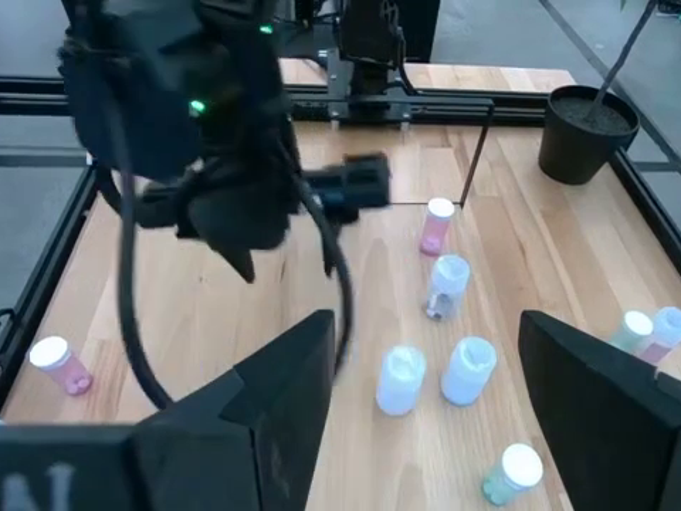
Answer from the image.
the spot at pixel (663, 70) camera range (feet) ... 8.9
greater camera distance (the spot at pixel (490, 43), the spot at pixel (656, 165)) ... spot at pixel (490, 43)
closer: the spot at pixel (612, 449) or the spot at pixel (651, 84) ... spot at pixel (612, 449)
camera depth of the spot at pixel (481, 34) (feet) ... 9.1
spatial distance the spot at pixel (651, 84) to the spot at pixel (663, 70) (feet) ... 0.8
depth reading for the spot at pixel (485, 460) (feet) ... 1.1
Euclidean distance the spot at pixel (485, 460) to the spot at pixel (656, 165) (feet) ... 7.5
